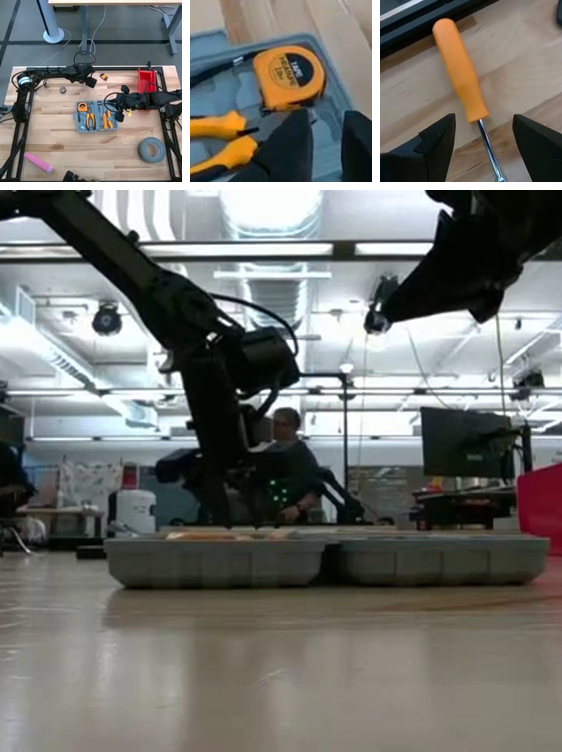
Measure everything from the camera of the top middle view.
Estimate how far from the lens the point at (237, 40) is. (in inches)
15.6 inches
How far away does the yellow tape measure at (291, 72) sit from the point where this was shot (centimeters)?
34.1 centimeters
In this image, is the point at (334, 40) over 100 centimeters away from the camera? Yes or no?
no
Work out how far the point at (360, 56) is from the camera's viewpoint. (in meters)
0.390 meters
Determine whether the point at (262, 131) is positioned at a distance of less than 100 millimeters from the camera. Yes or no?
no
